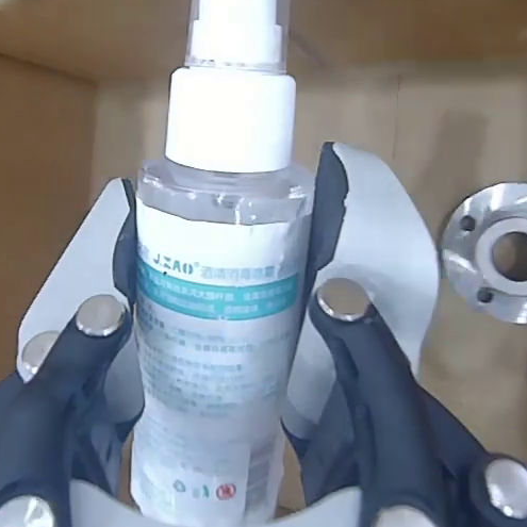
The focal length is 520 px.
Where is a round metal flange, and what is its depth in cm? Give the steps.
Position in the image: (522, 251)
Endpoints: (520, 182), (520, 323)
Apparent size = 323 - 182 = 141 px
Real size ~ 5.6 cm
Distance from the camera = focal length * real size / apparent size = 520 * 5.6 / 141 = 20.7 cm
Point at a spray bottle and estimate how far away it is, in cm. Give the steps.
Position in the image: (224, 212)
Endpoints: (137, 214), (307, 230)
Apparent size = sqrt((307 - 137)**2 + (230 - 214)**2) = 171 px
Real size ~ 3.6 cm
Distance from the camera = focal length * real size / apparent size = 520 * 3.6 / 171 = 10.9 cm
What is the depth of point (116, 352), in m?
0.085
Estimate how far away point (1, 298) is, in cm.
25.2
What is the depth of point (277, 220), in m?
0.103
